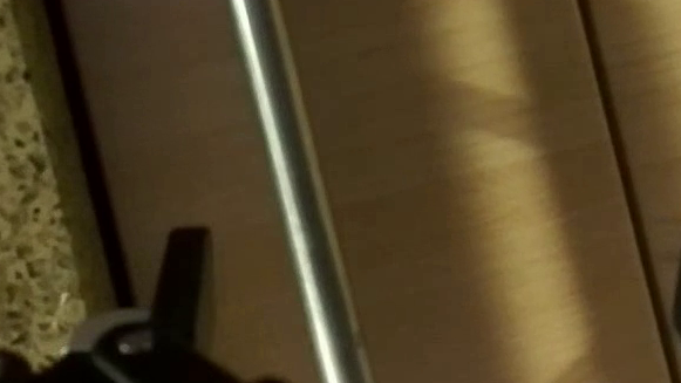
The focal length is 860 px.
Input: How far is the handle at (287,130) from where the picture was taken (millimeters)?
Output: The depth is 173mm.
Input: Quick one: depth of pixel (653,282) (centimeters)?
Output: 21.4cm or so.
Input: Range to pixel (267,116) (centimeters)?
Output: It's 17.3cm away.
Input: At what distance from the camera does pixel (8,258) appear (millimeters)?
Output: 166mm.
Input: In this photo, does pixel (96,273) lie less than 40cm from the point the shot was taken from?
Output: Yes
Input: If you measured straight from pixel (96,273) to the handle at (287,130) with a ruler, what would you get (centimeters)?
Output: It's about 5.0cm.
